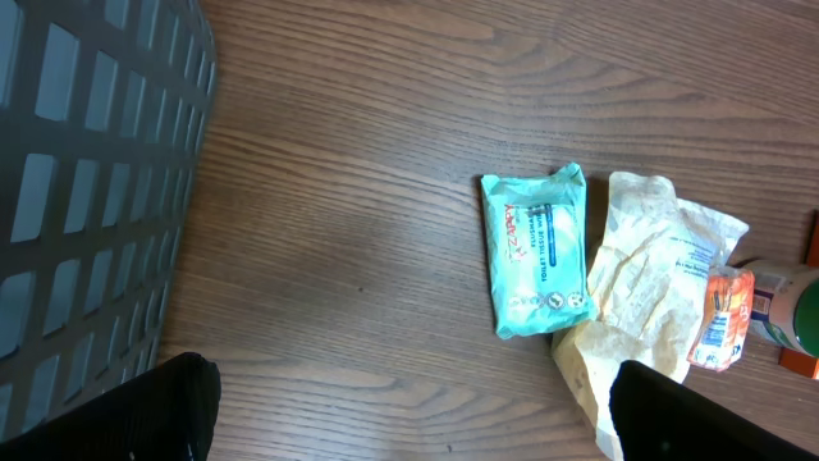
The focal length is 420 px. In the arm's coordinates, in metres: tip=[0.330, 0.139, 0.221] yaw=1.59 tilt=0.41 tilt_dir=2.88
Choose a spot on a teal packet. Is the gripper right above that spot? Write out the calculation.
Teal packet: at (532, 205)
Spot straight below the gripper: (376, 255)
Error right in the picture ≈ 0.114 m
Error up in the picture ≈ 0.040 m
Picture right, in the arm's axes = (cos(yaw), sin(yaw)) = (cos(1.59), sin(1.59)) = (-0.019, 1.000)
Picture up, in the arm's axes = (-sin(yaw), cos(yaw)) = (-1.000, -0.019)
Move = error right × picture right + error up × picture up = 0.114 × (-0.019, 1.000) + 0.040 × (-1.000, -0.019) = (-0.042, 0.113) m
New position = tip + move = (0.330, 0.139) + (-0.042, 0.113) = (0.288, 0.252) m
Distance to move = √((-0.042)² + 0.113²) = 0.121 m
Lined up (within 0.02 m)? 0.121 ≥ 0.02, so no
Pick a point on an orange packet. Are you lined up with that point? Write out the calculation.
Orange packet: at (714, 352)
Spot straight below the gripper: (376, 255)
Error right in the picture ≈ 0.255 m
Error up in the picture ≈ -0.070 m
Picture right, in the arm's axes = (cos(yaw), sin(yaw)) = (cos(1.59), sin(1.59)) = (-0.019, 1.000)
Picture up, in the arm's axes = (-sin(yaw), cos(yaw)) = (-1.000, -0.019)
Move = error right × picture right + error up × picture up = 0.255 × (-0.019, 1.000) + (-0.070) × (-1.000, -0.019) = (0.065, 0.256) m
New position = tip + move = (0.330, 0.139) + (0.065, 0.256) = (0.395, 0.395) m
Distance to move = √(0.065² + 0.256²) = 0.264 m
Lined up (within 0.02 m)? 0.264 ≥ 0.02, so no
